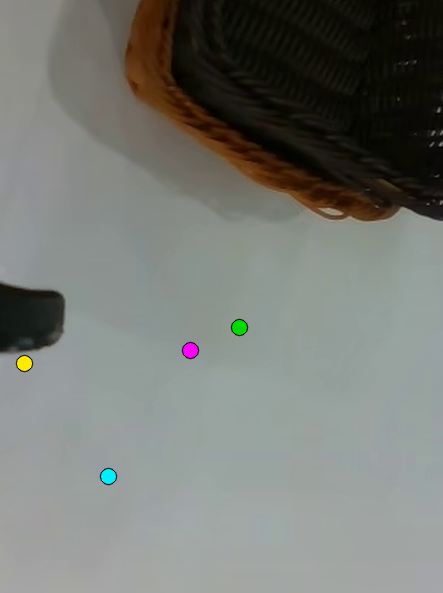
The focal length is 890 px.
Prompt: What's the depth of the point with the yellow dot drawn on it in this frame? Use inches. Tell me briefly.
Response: 19.7 in from the camera.

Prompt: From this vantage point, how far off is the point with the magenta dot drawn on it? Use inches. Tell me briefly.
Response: Somewhere near 22.0 in.

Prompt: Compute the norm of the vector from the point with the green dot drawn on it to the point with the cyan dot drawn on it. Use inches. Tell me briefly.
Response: Looks like 4.8 in.

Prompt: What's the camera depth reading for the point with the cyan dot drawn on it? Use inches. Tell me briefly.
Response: Roughly 21.1 in from the viewpoint.

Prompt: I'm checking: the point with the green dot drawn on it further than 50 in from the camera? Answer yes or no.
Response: No.

